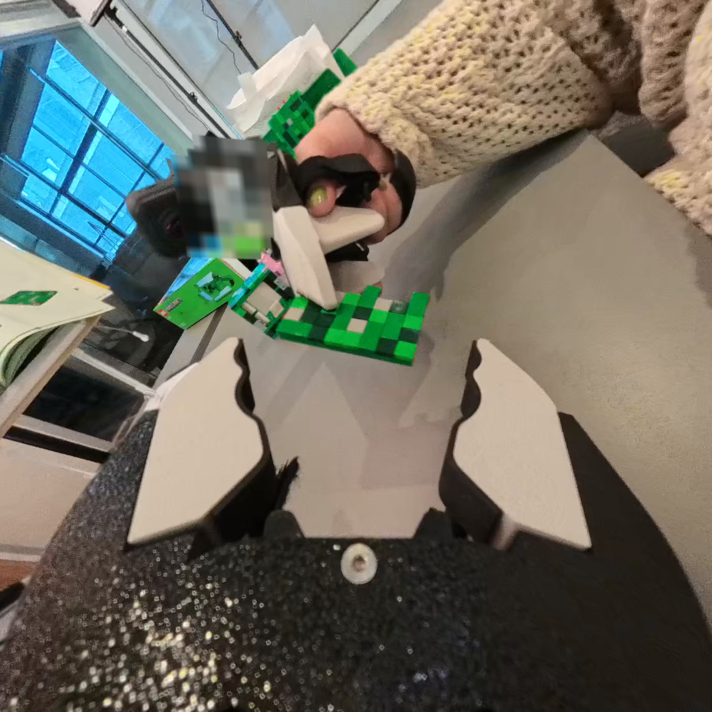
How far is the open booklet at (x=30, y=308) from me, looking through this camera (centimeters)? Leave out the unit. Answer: 37.8
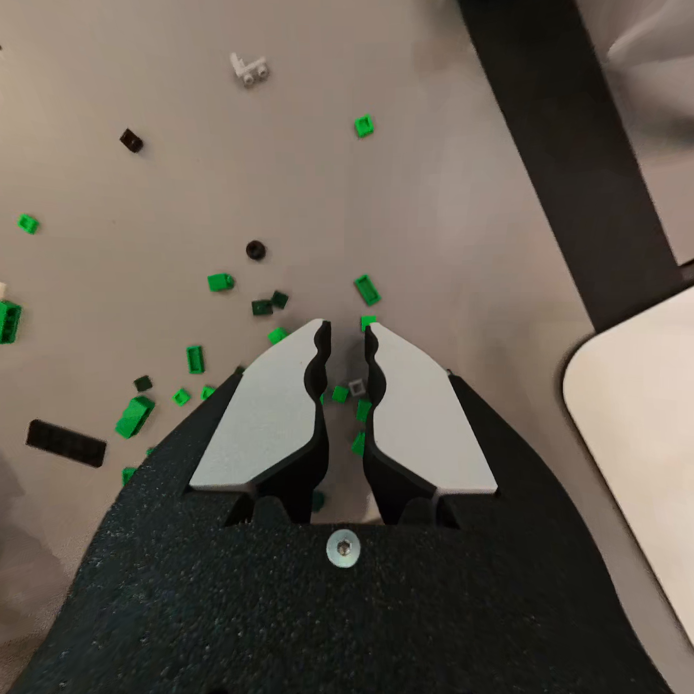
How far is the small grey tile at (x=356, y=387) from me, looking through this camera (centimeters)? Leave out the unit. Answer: 16.9
